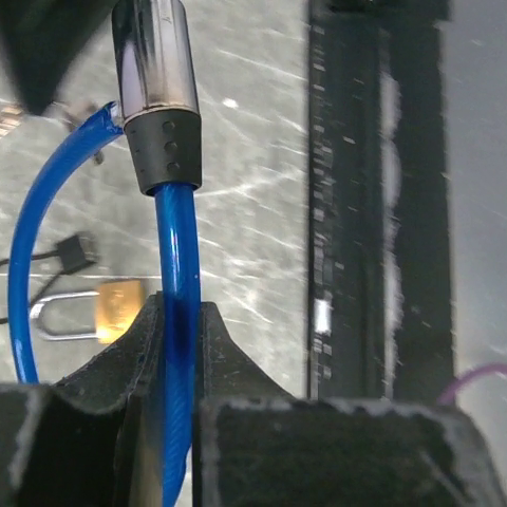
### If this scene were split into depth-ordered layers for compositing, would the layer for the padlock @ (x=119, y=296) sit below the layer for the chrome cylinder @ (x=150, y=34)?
Yes.

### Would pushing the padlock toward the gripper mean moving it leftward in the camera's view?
No.

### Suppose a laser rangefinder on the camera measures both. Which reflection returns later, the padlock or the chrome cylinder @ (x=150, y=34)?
The padlock.

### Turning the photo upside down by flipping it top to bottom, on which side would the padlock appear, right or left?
Left.

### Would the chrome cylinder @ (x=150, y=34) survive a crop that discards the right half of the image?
Yes.

